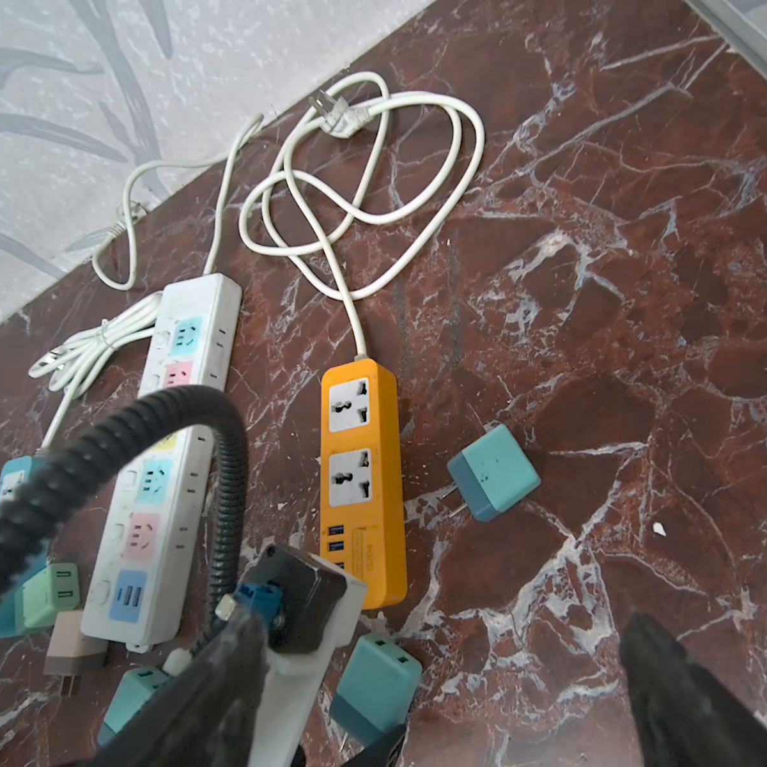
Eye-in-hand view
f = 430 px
A tray lid slides in from the camera's right side. Which is hidden last: the white power strip at (136, 595) or the teal plug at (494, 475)? the white power strip
If a plate must go to the right of both the yellow power strip at (362, 461) and the teal plug in the image, which one must it go beside, the teal plug or the yellow power strip at (362, 461)? the teal plug
Reading the photo row by row from the bottom, which of the white power strip at (136, 595) or the yellow power strip at (362, 461) would you reach first? the white power strip
With image x growing to the right, if the target is the yellow power strip at (362, 461) and the gripper is at the white power strip at (136, 595), is the error (target x minus gripper x) negative or positive? positive
